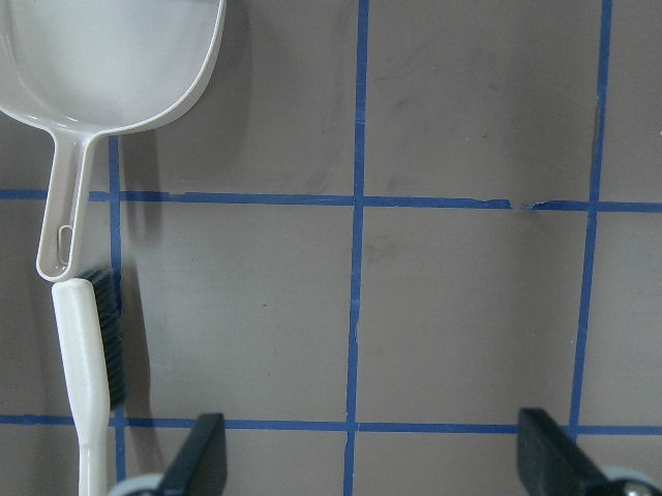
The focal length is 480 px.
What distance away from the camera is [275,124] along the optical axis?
470mm

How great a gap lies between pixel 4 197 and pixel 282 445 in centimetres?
38.1

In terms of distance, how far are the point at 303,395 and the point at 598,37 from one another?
0.463m

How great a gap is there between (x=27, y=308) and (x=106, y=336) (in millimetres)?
98

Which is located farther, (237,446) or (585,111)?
(237,446)

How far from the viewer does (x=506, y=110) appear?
1.540 feet

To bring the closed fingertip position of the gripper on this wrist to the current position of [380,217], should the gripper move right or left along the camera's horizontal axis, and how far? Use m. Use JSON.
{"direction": "right", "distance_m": 0.032}

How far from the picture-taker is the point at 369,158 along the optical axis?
0.474m

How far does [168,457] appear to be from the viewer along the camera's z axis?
0.507 m

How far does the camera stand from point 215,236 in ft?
1.580

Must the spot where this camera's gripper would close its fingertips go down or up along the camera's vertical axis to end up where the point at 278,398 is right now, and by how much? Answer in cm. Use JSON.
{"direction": "down", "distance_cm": 10.1}

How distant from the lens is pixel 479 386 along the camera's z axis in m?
0.501

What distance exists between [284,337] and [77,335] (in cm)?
19.3

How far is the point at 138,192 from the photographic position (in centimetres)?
47.7

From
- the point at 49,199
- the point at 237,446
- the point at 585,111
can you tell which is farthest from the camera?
the point at 237,446

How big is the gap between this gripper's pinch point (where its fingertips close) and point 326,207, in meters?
0.335

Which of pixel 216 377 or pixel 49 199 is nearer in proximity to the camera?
pixel 49 199

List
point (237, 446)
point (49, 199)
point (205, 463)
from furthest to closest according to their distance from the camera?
1. point (237, 446)
2. point (49, 199)
3. point (205, 463)

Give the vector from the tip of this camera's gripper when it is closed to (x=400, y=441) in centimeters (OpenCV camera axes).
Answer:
(5.7, 15.0, 34.8)

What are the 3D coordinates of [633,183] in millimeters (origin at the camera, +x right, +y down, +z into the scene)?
(298, -62, 479)

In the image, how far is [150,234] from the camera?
48.1 centimetres

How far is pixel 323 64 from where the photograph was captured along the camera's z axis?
46.3 cm

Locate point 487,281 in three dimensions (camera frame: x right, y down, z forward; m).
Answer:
(0.154, 0.038, 0.489)

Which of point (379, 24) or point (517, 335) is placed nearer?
point (379, 24)

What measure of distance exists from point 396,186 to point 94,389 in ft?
1.129

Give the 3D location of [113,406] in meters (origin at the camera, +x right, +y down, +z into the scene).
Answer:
(-0.222, 0.161, 0.472)
